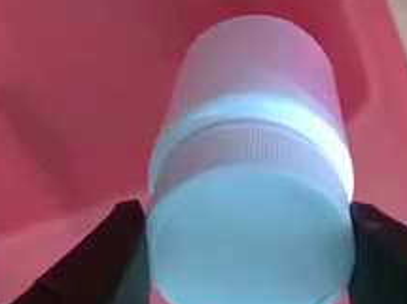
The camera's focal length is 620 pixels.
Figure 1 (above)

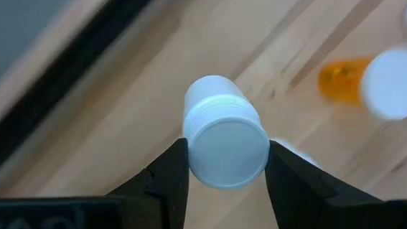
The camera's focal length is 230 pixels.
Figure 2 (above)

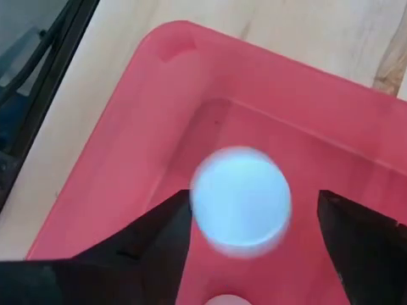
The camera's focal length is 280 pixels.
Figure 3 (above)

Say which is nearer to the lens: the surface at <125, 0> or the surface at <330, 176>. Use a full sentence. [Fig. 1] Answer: Comparing the surface at <125, 0> and the surface at <330, 176>, the smaller distance from the camera belongs to the surface at <330, 176>.
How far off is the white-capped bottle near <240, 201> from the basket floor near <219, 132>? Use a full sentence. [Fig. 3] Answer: A straight line from the basket floor near <219, 132> to the white-capped bottle near <240, 201> would be 0.089 m long.
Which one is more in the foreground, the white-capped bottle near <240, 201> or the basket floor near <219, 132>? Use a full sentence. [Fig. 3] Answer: Between the white-capped bottle near <240, 201> and the basket floor near <219, 132>, the one that comes first in depth is the white-capped bottle.
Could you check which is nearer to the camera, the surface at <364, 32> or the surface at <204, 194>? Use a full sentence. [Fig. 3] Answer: Of the two, the surface at <364, 32> and the surface at <204, 194>, the one nearest the camera is the surface at <204, 194>.
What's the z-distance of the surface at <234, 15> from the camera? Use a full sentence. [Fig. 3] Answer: The estimated depth of the surface at <234, 15> from the camera is 0.193 m.
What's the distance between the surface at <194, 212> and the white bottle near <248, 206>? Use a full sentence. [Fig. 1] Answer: Measured point to point, the surface at <194, 212> and the white bottle near <248, 206> are 0.009 m apart.
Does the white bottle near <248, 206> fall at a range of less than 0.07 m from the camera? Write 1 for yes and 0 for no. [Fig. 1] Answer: 0
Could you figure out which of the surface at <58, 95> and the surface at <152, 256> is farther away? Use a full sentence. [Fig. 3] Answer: Comparing how far the surface at <58, 95> and the surface at <152, 256> are from the camera, the farther is the surface at <58, 95>.
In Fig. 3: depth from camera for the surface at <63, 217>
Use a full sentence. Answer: Measured from the camera, the surface at <63, 217> is 0.133 m away.
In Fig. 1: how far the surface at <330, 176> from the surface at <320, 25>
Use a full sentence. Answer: As the crow flies, the surface at <330, 176> to the surface at <320, 25> is 0.080 m.
